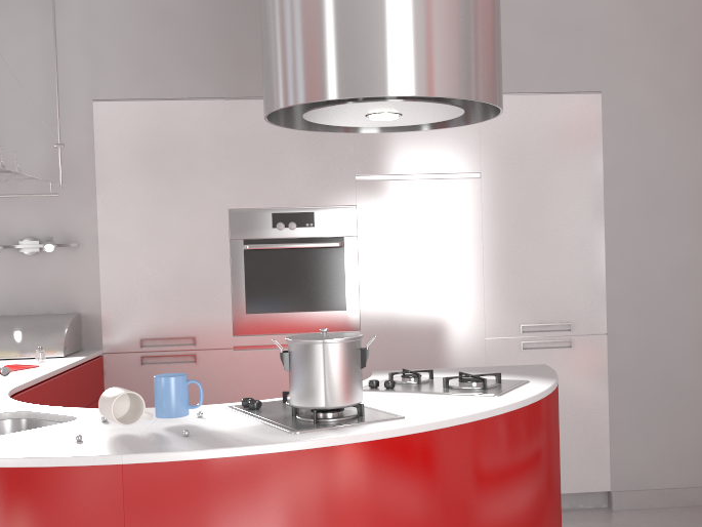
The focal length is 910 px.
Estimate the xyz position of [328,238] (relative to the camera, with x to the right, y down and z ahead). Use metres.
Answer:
(-0.11, -0.12, 4.31)

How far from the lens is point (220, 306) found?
14.1 feet

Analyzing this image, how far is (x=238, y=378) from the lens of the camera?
4297mm

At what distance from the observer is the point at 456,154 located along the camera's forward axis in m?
4.33

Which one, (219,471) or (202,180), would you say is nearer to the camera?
(219,471)

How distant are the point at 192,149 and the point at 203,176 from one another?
14cm

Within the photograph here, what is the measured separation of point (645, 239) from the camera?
4.36 metres

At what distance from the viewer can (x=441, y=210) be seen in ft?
14.2

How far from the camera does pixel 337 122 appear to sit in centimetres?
259

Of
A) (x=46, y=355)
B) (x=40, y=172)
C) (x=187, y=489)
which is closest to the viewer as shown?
(x=187, y=489)

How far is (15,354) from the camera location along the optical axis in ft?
13.0

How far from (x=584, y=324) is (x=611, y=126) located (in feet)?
3.17

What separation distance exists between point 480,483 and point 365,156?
7.70 feet

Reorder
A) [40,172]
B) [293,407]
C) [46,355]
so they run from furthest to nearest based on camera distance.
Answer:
[40,172] → [46,355] → [293,407]

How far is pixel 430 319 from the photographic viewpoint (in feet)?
14.2

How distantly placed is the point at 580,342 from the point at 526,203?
73 cm

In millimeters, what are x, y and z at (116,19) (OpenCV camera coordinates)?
(-1078, -1119, 4269)

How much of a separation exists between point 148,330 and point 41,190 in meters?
0.81

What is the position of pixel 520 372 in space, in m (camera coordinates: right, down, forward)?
(0.55, 0.36, 2.94)

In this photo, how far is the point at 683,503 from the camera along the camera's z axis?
4360 millimetres

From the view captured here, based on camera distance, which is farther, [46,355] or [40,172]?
[40,172]

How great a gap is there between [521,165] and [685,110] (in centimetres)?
85

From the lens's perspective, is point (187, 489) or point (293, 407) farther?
point (293, 407)
